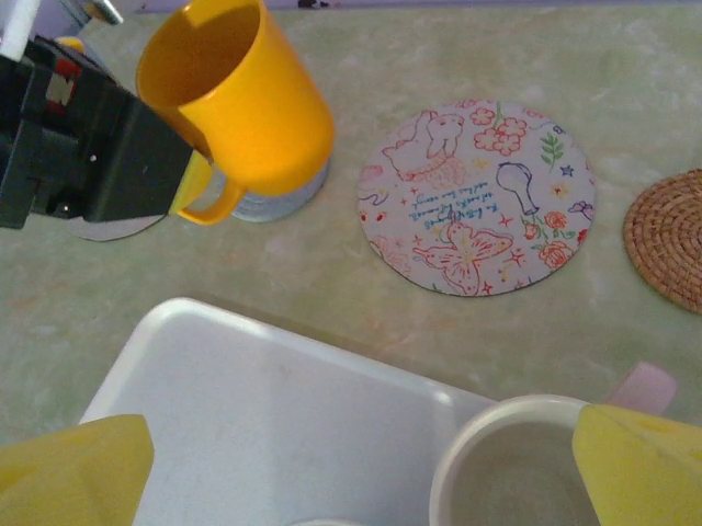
Q: Estimate the camera's range to the surface at 287,189.
A: 27.1 centimetres
Q: Now find how far the surface at 625,339 is from the surface at 259,380.
A: 23.2 centimetres
Q: how far between the surface at 233,55 and the surface at 441,273
A: 19.5 centimetres
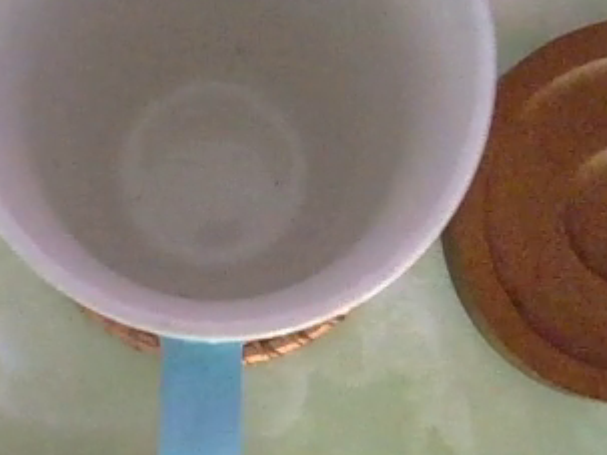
Q: Estimate the camera's range to the surface at 227,123.
A: 22.2 centimetres
Q: Now find how far the surface at 201,331 is from the surface at 537,47.
A: 16.8 centimetres
Q: how far between the surface at 555,141 and the surface at 465,177
A: 12.2 centimetres
